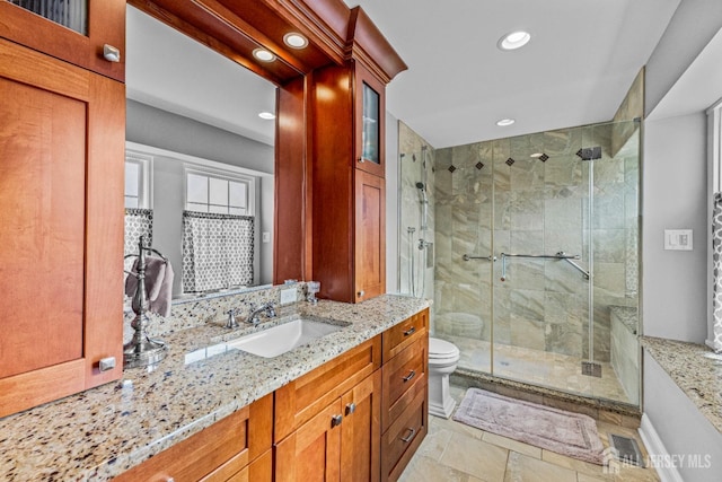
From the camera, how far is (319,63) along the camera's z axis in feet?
5.91

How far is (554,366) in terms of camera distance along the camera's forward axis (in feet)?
9.52

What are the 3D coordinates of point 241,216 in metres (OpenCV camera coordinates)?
(-0.59, -0.12, 1.57)

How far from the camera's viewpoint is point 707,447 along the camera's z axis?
1.27 m

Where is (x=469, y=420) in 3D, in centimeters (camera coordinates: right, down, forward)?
(75, 124, 220)

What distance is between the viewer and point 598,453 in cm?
186

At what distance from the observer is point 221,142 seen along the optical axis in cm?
150

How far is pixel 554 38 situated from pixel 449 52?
1.78 ft

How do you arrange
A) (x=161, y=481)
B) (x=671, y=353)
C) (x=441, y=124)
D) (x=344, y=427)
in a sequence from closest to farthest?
(x=161, y=481)
(x=344, y=427)
(x=671, y=353)
(x=441, y=124)

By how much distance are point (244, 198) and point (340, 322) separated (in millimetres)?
779

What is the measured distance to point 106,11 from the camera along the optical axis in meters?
0.84

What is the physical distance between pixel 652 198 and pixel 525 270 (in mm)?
1579

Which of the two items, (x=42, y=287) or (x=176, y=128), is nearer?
(x=42, y=287)

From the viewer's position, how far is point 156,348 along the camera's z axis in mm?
1036

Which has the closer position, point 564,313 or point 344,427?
point 344,427

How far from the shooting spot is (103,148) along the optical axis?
836 mm

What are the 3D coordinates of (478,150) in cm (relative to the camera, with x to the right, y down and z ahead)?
(127, -97, 341)

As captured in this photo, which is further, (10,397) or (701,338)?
(701,338)

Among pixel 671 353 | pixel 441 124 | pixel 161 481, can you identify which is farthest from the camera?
pixel 441 124

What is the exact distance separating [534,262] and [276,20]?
3138 millimetres

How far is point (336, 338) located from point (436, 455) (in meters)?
1.24

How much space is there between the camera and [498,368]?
9.24ft

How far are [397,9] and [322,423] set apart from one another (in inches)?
71.5
